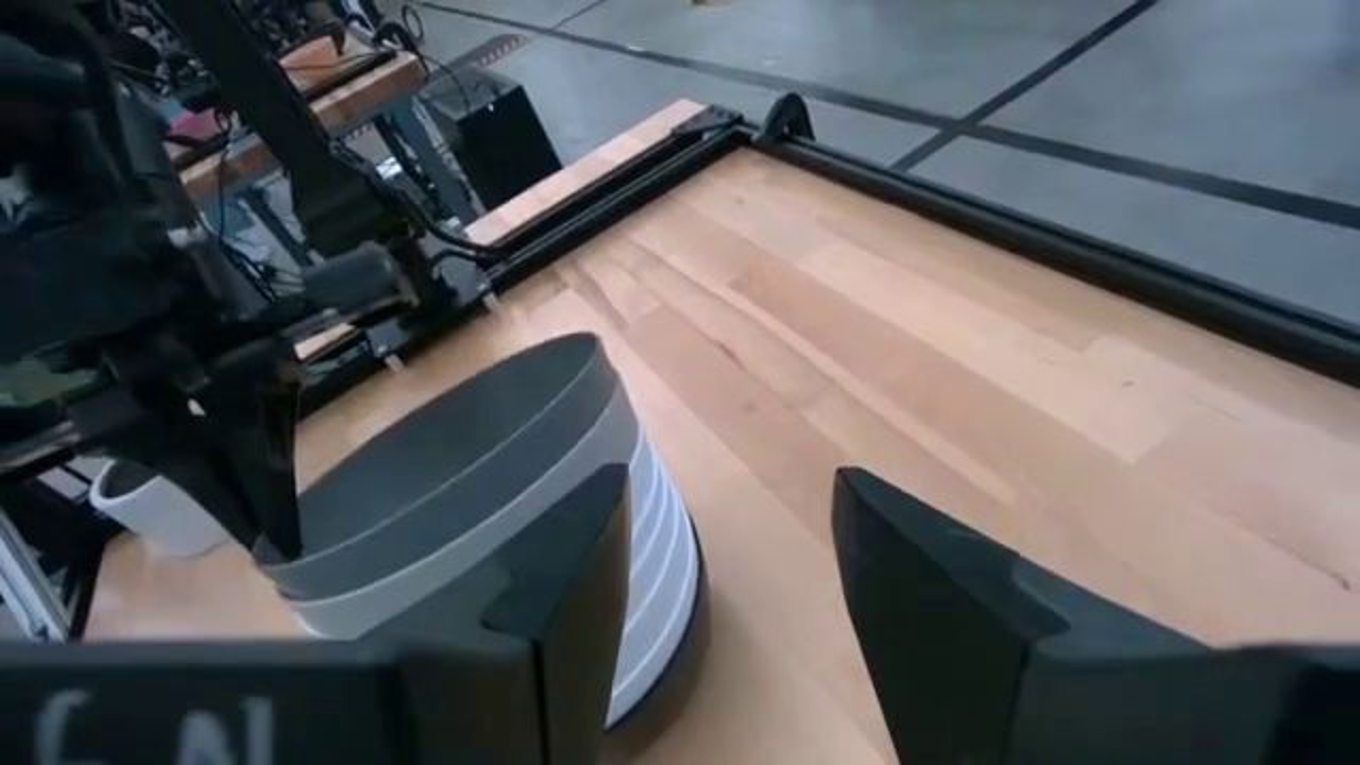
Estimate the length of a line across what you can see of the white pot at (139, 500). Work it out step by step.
Real span ≈ 9.8 cm
Opposite edges: (103, 472), (207, 549)
Apparent span = √((207 - 103)² + (549 - 472)²) = 129 px
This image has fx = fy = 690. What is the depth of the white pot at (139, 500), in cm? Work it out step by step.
Distance = focal length × real span / apparent span = 690 × 9.8 / 129 = 52.4 cm
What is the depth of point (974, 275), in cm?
47.3
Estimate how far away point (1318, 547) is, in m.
0.28
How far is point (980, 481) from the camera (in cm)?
35.9
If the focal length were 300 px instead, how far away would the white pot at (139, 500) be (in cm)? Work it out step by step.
Distance = focal length × real span / apparent span = 300 × 9.8 / 129 = 22.8 cm
